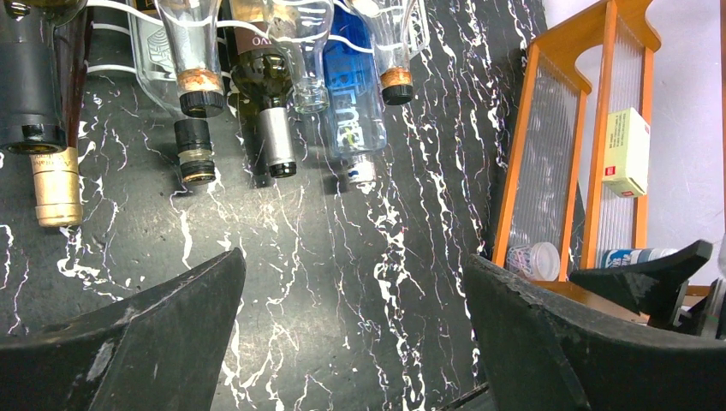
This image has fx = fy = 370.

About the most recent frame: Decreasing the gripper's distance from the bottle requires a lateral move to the left.
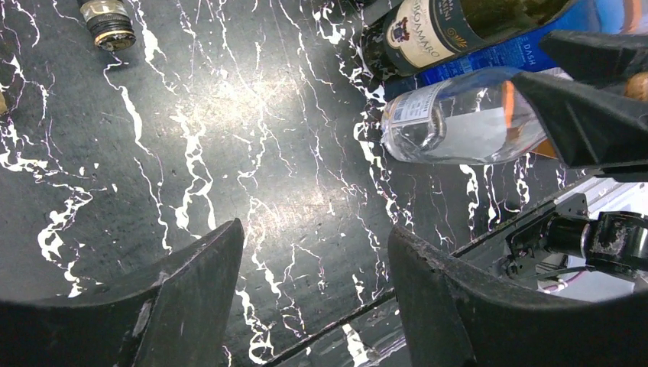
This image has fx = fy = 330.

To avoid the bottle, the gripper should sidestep left.
